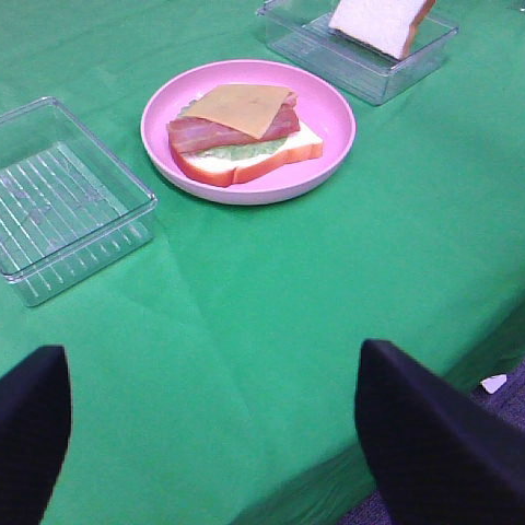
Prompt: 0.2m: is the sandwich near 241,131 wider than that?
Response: nope

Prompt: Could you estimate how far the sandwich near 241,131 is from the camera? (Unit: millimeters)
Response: 518mm from the camera.

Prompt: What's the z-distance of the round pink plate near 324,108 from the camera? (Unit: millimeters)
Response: The round pink plate near 324,108 sits about 567mm away.

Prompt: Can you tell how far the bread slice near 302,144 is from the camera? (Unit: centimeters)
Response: 52.1cm from the camera.

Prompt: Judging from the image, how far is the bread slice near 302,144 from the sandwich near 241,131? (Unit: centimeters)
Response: ~6.1cm

